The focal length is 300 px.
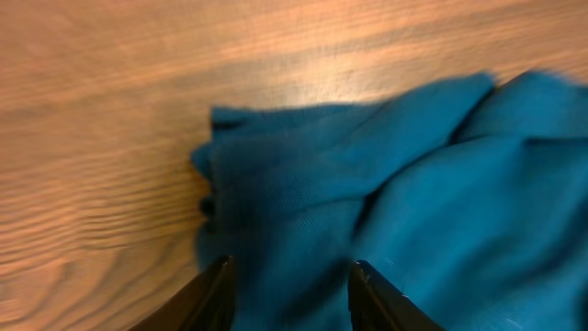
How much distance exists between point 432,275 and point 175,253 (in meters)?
0.139

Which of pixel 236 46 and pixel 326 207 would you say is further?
pixel 236 46

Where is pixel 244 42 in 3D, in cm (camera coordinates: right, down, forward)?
(-3.0, -7.3, 17.5)

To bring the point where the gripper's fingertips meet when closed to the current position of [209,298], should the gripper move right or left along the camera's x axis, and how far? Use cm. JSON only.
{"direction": "left", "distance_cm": 1.9}

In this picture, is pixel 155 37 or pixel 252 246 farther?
pixel 155 37

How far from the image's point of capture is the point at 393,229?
0.143m

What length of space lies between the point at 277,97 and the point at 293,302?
11.1 cm

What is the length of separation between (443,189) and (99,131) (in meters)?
0.190

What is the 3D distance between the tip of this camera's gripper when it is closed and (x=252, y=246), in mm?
50

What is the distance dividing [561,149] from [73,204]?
274 mm

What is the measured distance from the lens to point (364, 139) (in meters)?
0.159

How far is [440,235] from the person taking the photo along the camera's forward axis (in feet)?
0.485

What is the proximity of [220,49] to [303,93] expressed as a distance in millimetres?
55

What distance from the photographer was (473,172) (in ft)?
0.509

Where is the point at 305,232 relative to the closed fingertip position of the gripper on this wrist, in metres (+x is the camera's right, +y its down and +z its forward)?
(0.006, -0.003, 0.045)

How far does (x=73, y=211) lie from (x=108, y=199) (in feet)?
0.067

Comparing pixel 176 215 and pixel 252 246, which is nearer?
pixel 252 246

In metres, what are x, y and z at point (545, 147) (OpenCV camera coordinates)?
(0.138, -0.010, 0.163)

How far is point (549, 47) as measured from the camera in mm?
192

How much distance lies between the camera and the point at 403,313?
6.0 centimetres

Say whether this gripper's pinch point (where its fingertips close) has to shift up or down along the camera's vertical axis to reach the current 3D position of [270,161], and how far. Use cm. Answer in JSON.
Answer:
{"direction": "up", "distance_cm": 3.6}

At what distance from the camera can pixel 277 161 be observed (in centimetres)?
15.2

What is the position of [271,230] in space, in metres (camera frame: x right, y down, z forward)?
(-0.011, 0.030, 0.141)

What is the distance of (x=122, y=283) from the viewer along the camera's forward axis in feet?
0.558

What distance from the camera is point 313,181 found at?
14.6cm
